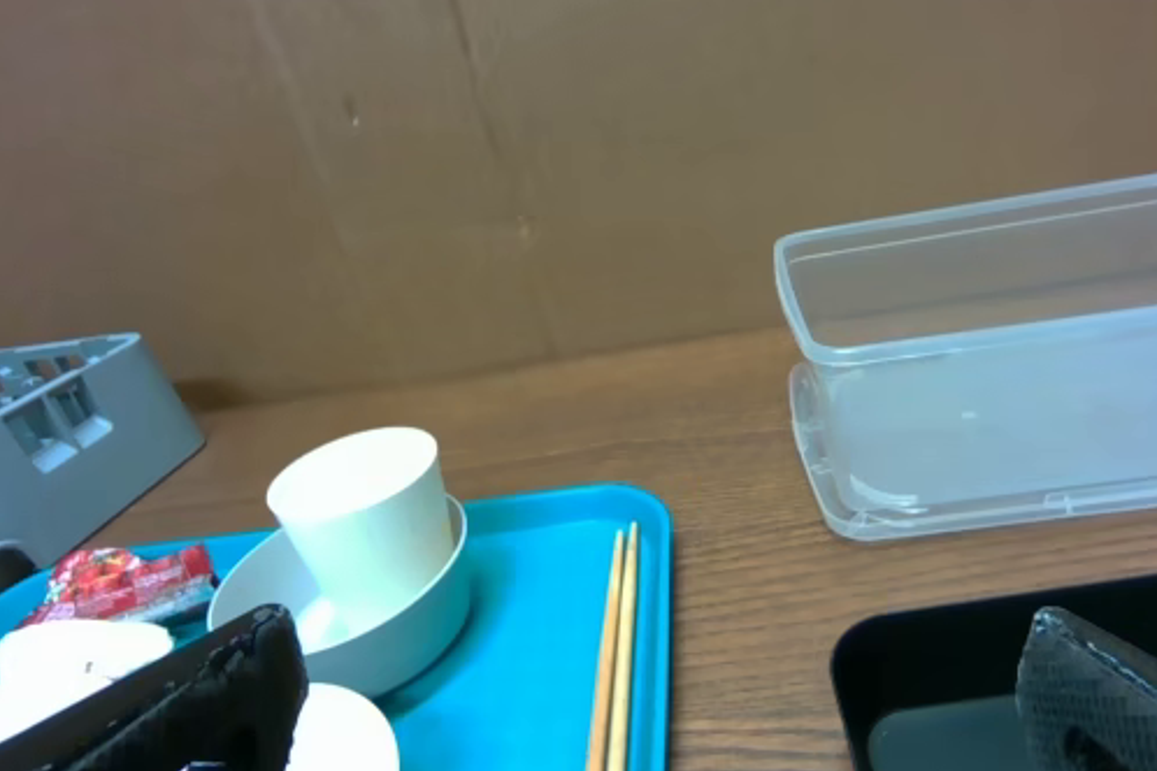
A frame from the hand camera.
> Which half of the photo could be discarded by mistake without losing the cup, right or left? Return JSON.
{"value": "right"}
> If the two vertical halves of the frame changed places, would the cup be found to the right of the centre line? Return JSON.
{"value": "yes"}
